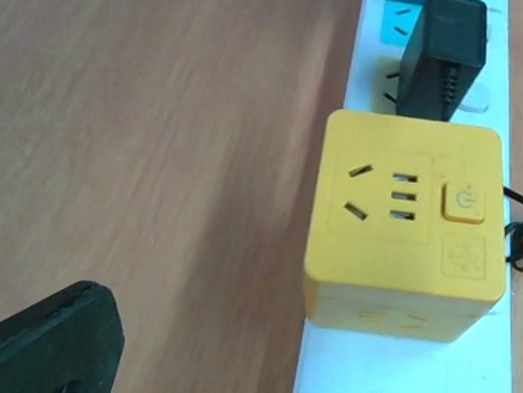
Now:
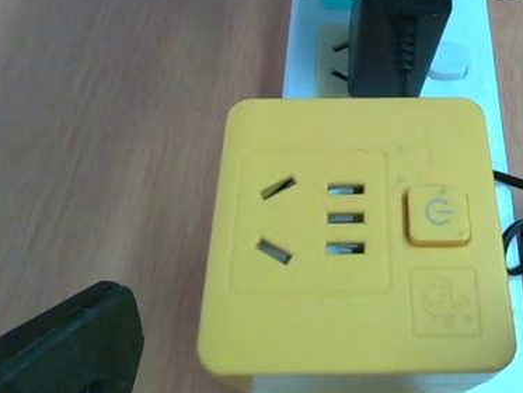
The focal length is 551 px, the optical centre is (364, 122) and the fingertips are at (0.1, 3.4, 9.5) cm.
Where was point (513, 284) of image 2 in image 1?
[505, 265]
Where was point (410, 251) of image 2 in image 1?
[443, 222]
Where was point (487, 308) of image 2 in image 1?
[490, 263]
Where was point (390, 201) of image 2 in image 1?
[433, 189]
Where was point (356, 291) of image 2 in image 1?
[407, 242]
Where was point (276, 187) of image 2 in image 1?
[359, 170]
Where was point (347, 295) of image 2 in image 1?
[401, 244]
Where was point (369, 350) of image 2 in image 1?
[412, 278]
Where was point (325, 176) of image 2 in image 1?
[392, 167]
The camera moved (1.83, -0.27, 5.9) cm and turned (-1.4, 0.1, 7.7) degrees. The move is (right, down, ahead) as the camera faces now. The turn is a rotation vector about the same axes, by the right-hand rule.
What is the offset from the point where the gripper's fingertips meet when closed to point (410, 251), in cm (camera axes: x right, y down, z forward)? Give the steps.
Match in image 1: (443, 222)
Lens distortion: small
Corrected for the turn = (443, 222) rotated by (1.4, -0.1, -7.7) degrees = (453, 197)
Shift in y = 197 − 251 = -54 px
Pixels from centre = 197 − 122 = 75 px
Depth = (focal length × move down − pixels from centre × move ahead) / shift = (551 × (-0.27) − 75 × 5.9) / (-54) = (-148.77 − 442.5) / (-54) = -591.27 / (-54) = 10.9 cm
Right of the camera = (x − centre x) × depth / focal length = (410 − 364) × 10.9 / 551 = 0.9 cm
Down from the camera = (y − centre y) × depth / focal length = (251 − 122) × 10.9 / 551 = 2.6 cm
From the fingertips = (right, down, depth) − fingertips = (0.9, 2.6, 10.9) − (0.1, 3.4, 9.5) = (0.8, -0.8, 1.4) cm
Is that point where the fingertips would close? no
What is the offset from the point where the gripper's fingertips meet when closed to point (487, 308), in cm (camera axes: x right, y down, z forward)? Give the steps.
Match in image 1: (490, 263)
Lens distortion: small
Corrected for the turn = (490, 263) rotated by (1.4, -0.1, -7.7) degrees = (505, 231)
Shift in y = 231 − 308 = -77 px
Pixels from centre = 231 − 122 = 109 px
Depth = (focal length × move down − pixels from centre × move ahead) / shift = (551 × (-0.27) − 109 × 5.9) / (-77) = (-148.77 − 643.1) / (-77) = -791.87 / (-77) = 10.3 cm
Right of the camera = (x − centre x) × depth / focal length = (487 − 364) × 10.3 / 551 = 2.3 cm
Down from the camera = (y − centre y) × depth / focal length = (308 − 122) × 10.3 / 551 = 3.5 cm
From the fingertips = (right, down, depth) − fingertips = (2.3, 3.5, 10.3) − (0.1, 3.4, 9.5) = (2.2, 0.1, 0.8) cm
Is that point where the fingertips would close? maybe
